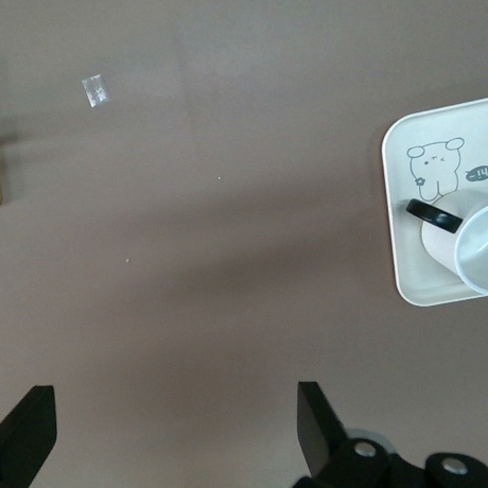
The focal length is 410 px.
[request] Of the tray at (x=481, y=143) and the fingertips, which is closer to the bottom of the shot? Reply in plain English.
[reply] The fingertips are nearer the bottom of the shot than the tray at (x=481, y=143).
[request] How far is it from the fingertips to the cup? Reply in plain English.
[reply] That's about 43.2cm.
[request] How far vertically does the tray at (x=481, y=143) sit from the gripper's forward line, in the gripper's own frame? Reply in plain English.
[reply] Roughly 13.8cm up.
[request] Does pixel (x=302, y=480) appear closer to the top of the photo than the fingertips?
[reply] No.
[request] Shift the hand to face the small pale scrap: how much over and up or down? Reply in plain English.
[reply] The move is 10.9cm left and 20.2cm up.
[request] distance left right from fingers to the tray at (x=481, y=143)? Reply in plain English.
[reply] 30.3cm right or so.
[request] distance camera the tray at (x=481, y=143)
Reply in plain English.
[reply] It's about 43.3cm away.
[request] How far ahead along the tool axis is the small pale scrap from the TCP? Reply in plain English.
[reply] About 29.3cm along the axis.
